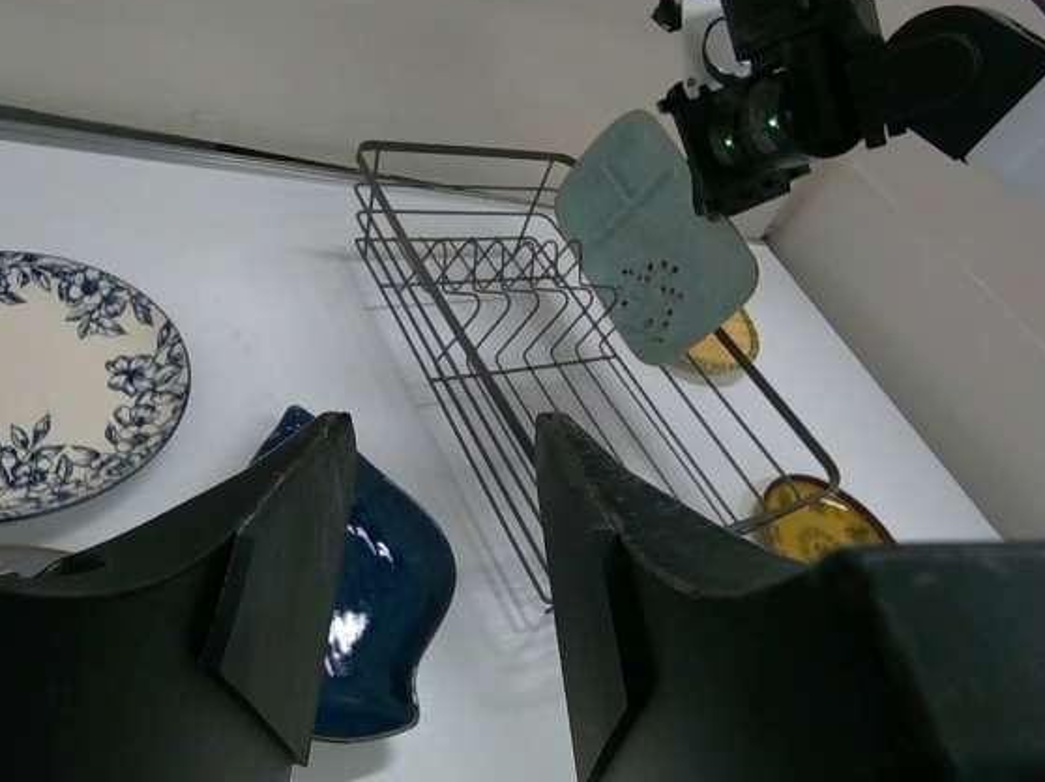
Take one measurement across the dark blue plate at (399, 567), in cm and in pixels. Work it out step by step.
Actual size ≈ 14.6 cm
Opposite edges: (370, 739), (410, 498)
Apparent size = √((410 - 370)² + (739 - 498)²) = 244 px
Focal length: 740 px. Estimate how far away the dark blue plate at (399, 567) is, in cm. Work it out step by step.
Distance from the camera = focal length · actual size / apparent size = 740 · 14.6 / 244 = 44.3 cm
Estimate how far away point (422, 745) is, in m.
0.406
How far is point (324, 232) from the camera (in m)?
0.686
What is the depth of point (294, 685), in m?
0.101
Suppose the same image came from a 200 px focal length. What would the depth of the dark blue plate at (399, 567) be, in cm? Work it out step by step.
Distance from the camera = focal length · actual size / apparent size = 200 · 14.6 / 244 = 12.0 cm
